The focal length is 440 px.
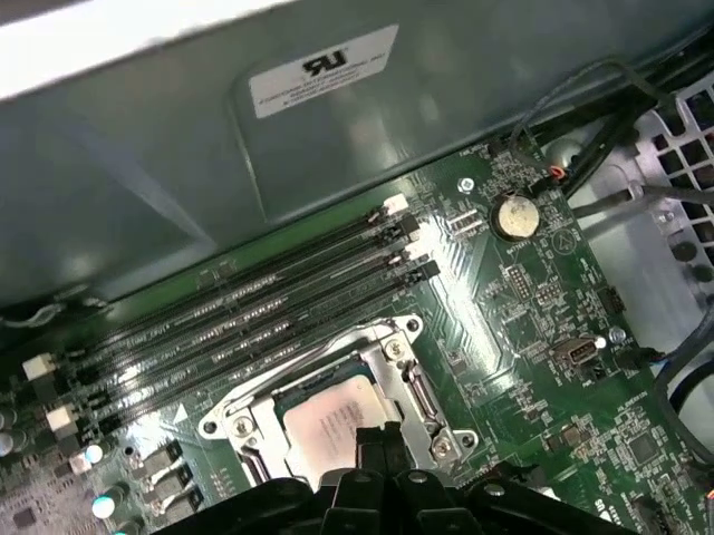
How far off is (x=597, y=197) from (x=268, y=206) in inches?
6.97

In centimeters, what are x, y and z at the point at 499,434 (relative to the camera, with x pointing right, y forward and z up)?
(6.4, 19.5, -7.2)

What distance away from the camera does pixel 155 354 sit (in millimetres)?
178

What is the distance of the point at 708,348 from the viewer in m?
0.228

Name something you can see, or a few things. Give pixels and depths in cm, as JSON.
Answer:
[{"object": "green board", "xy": [524, 313], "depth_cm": 20.3}, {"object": "cpu", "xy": [329, 418], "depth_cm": 17.8}]

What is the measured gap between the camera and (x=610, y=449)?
202 mm

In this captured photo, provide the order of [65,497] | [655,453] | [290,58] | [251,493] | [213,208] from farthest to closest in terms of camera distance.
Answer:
[655,453]
[65,497]
[213,208]
[251,493]
[290,58]

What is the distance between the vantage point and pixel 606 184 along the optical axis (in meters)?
0.236

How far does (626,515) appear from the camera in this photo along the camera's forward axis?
19.9cm

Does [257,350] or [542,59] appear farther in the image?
[257,350]

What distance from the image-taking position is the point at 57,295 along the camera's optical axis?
0.156 metres

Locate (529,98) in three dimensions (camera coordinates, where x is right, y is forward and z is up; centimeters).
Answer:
(7.3, 18.3, 7.2)

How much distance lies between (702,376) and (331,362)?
0.601 ft

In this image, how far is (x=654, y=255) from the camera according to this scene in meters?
0.232

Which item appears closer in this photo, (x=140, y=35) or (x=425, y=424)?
(x=140, y=35)

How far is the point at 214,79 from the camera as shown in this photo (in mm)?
69

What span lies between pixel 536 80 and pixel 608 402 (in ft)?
0.483

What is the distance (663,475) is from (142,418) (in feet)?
0.765
